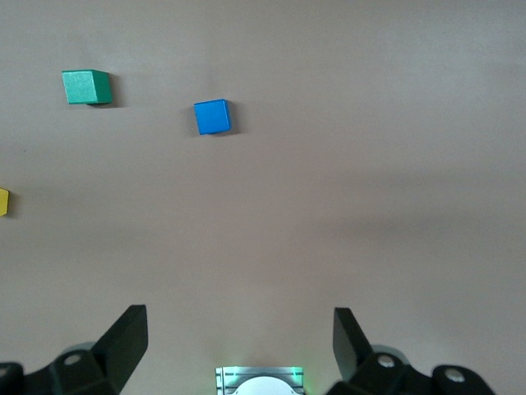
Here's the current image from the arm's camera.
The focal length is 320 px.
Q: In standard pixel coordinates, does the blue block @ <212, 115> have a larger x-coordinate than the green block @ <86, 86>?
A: yes
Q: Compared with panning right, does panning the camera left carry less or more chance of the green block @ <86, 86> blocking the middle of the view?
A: more
